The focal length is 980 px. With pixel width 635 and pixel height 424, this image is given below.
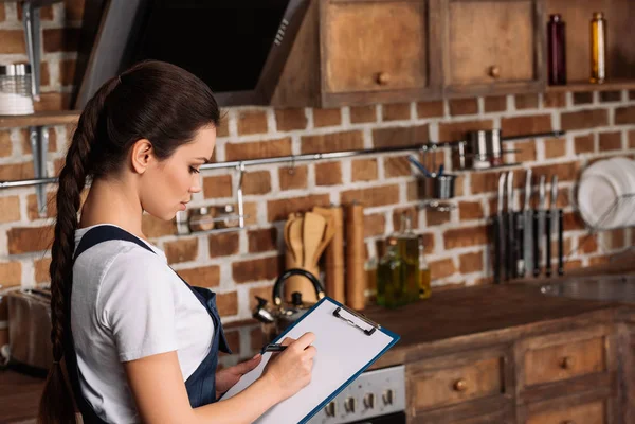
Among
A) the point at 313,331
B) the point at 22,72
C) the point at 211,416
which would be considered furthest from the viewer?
the point at 22,72

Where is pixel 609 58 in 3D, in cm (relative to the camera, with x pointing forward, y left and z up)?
(401, -120, 63)

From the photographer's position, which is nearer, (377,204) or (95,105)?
(95,105)

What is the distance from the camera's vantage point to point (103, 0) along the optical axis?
271cm

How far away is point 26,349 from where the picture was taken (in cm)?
270

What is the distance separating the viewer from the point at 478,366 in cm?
302

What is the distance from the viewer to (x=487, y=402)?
303 cm

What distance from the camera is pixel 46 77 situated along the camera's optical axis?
9.50ft

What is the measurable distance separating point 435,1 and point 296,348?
1723 millimetres

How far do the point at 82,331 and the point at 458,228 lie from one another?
92.3 inches

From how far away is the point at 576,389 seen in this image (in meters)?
3.23

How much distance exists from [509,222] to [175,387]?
244 cm

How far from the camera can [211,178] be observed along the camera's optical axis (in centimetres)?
319

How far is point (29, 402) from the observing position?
2.48 meters

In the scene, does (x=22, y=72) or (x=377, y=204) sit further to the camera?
(x=377, y=204)

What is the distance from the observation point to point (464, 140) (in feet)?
12.1

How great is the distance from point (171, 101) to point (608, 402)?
2250mm

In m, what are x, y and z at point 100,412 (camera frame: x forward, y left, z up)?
(1.62, 0.36, -0.33)

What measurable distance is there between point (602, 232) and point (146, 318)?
293 centimetres

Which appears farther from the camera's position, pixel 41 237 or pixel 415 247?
pixel 415 247

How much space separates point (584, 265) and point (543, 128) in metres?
0.61

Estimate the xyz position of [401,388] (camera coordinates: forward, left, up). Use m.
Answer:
(2.83, -0.24, -0.51)

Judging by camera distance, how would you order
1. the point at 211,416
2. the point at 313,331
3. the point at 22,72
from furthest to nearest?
1. the point at 22,72
2. the point at 313,331
3. the point at 211,416
